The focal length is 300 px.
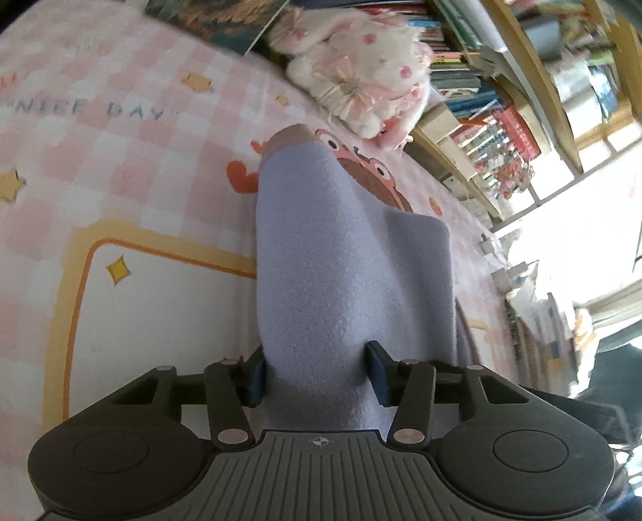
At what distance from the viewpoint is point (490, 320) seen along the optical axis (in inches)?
17.25

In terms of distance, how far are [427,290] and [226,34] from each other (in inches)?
13.89

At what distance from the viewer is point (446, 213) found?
1.632 ft

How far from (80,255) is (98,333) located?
42mm

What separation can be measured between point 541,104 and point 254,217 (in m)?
0.694

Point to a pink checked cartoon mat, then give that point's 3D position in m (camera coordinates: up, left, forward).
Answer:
(120, 168), at (0.068, 0.127, 0.148)

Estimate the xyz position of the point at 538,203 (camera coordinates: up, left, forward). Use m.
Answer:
(0.190, -0.563, 0.615)

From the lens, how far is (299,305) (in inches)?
5.07

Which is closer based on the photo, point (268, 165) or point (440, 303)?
point (268, 165)

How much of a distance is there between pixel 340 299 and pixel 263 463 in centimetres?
8.7

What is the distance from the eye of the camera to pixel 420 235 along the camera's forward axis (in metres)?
0.215

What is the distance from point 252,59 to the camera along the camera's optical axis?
12.00 inches

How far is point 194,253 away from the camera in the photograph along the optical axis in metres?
0.164

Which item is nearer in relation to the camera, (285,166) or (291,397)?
(291,397)

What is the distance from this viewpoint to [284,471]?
50 mm

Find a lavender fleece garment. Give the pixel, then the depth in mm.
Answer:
(345, 257), 144 mm

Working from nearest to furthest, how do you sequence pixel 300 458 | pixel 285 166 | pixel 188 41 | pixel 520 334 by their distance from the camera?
pixel 300 458
pixel 285 166
pixel 188 41
pixel 520 334

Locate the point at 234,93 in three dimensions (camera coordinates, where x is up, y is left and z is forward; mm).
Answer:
(186, 88, 254)

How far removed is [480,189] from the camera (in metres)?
0.643
